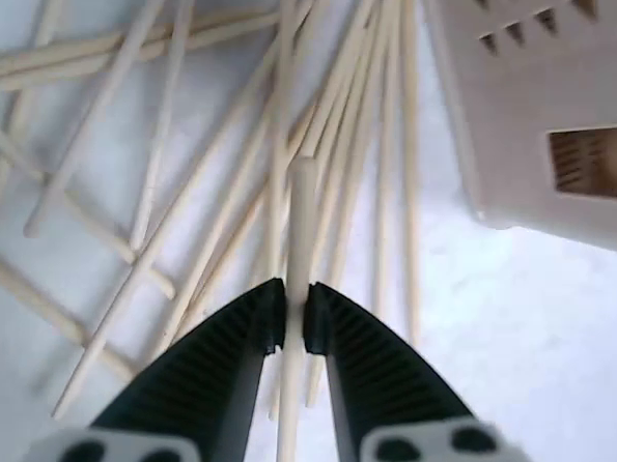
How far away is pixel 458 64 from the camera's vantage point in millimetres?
190

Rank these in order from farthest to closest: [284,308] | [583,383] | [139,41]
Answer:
[583,383]
[139,41]
[284,308]

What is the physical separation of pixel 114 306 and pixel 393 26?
0.163m

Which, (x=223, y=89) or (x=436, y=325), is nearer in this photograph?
(x=223, y=89)

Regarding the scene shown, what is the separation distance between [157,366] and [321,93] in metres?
0.134

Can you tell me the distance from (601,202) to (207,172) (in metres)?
0.141

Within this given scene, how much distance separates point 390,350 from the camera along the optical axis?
4.15 inches

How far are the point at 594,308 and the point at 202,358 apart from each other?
22.5 cm

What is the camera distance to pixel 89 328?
0.632 ft

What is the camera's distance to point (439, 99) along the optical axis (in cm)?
20.7

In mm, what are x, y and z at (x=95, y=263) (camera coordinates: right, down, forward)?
(-84, 13, 189)

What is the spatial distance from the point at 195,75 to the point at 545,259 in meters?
0.186

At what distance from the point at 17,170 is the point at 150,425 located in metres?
0.136

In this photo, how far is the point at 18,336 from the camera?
18.8cm

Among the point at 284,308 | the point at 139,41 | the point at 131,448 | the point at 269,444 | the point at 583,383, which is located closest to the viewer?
the point at 131,448

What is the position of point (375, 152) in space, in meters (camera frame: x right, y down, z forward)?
(0.030, -0.034, 0.205)

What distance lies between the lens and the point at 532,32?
14.7 cm

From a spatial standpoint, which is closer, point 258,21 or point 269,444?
point 258,21

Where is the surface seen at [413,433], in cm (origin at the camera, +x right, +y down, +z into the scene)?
(1.8, 3.4, 7.8)

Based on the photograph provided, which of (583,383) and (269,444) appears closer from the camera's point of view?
(269,444)

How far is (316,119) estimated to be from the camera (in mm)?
196

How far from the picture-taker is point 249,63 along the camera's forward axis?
7.40 inches

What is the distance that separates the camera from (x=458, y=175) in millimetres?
215
